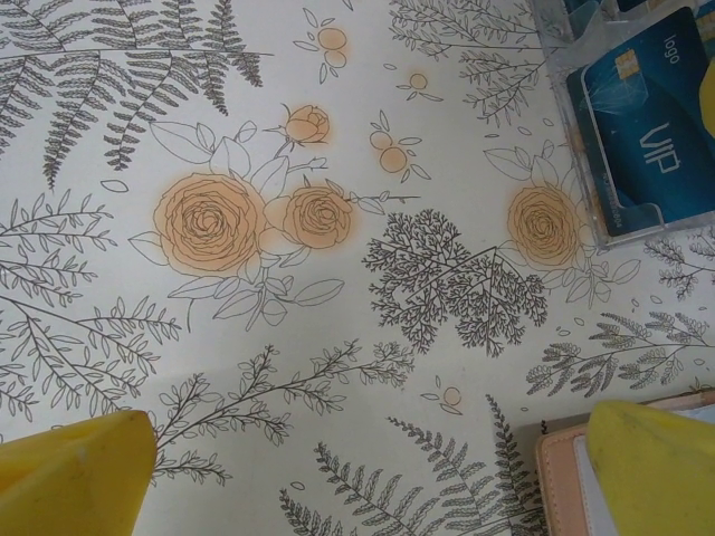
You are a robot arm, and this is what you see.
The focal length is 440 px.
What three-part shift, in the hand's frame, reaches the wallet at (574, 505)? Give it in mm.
78 mm to the right / 79 mm down / 38 mm forward
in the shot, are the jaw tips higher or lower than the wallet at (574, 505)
higher
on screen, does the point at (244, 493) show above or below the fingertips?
below
